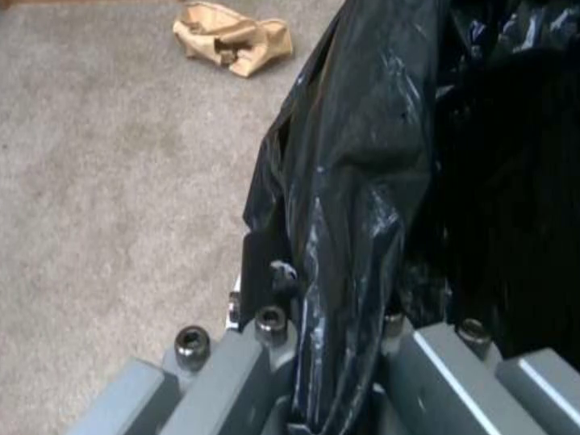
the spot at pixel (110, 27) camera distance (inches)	27
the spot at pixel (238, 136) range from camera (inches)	22
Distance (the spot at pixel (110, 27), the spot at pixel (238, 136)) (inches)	13
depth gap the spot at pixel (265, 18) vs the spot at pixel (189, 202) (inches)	7
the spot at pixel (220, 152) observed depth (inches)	22
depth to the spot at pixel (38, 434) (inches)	15
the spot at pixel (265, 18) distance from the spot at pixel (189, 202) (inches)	12
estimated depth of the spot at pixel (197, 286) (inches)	18
